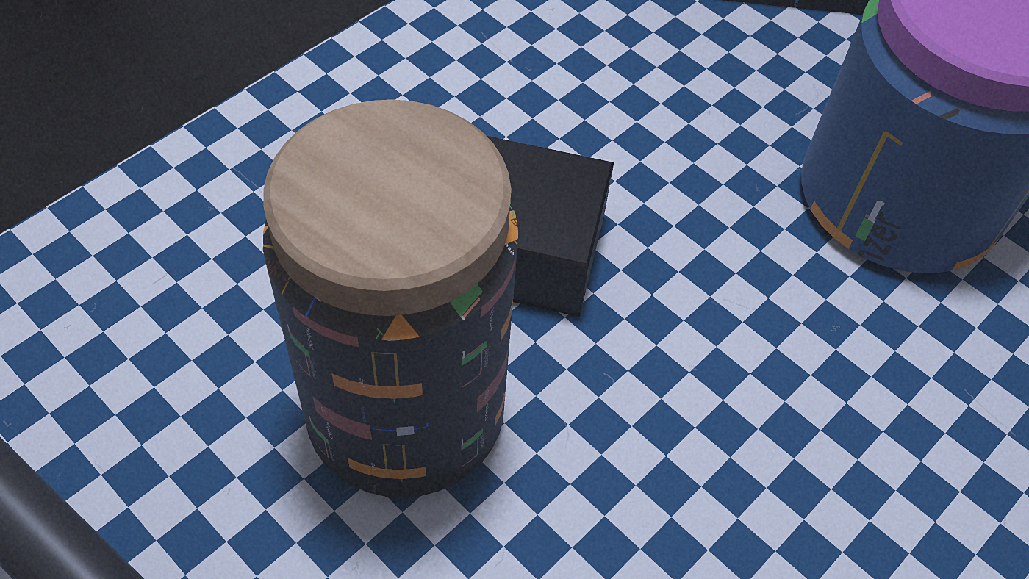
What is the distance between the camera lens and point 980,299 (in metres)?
0.411

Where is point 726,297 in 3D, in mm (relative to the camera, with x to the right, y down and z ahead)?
(80, 3, 406)

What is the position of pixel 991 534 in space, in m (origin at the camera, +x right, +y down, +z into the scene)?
(0.159, 0.082, 0.357)

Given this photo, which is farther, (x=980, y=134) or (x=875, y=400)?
(x=875, y=400)

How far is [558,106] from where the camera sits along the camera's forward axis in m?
0.458

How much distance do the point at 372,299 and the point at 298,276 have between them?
0.021 metres

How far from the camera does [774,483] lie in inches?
14.30

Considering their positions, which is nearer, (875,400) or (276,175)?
(276,175)

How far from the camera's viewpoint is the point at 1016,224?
1.420ft

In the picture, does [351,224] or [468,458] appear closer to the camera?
[351,224]

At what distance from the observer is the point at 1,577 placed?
33.3 cm

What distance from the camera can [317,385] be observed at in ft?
0.987

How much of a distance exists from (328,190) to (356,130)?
0.021 meters

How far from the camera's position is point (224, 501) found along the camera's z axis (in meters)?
0.351

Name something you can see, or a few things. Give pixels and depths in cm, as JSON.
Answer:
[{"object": "jar", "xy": [394, 290], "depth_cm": 25.4}]

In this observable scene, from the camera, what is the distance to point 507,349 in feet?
1.056

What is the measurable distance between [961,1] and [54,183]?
139.2 centimetres

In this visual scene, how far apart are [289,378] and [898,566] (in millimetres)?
215
